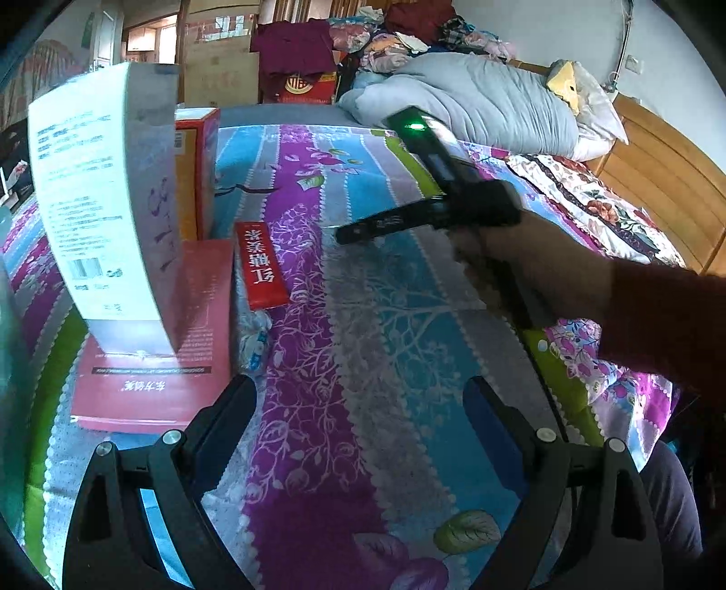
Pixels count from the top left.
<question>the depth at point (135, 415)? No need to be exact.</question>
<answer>approx. 111 mm</answer>
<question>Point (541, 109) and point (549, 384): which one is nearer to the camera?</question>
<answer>point (549, 384)</answer>
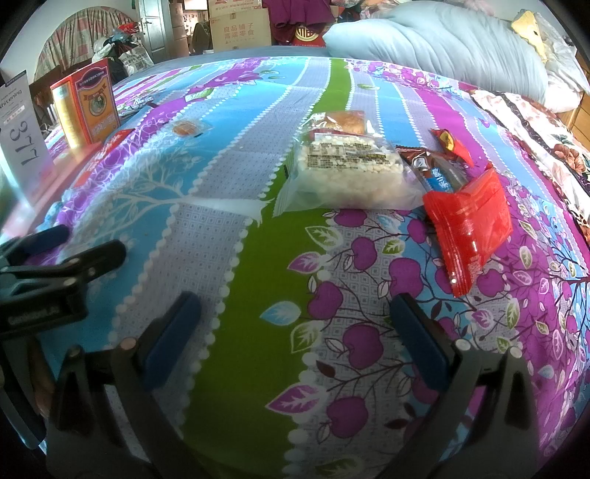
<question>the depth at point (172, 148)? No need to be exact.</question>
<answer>approx. 206 mm</answer>
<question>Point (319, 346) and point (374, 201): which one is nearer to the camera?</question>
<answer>point (319, 346)</answer>
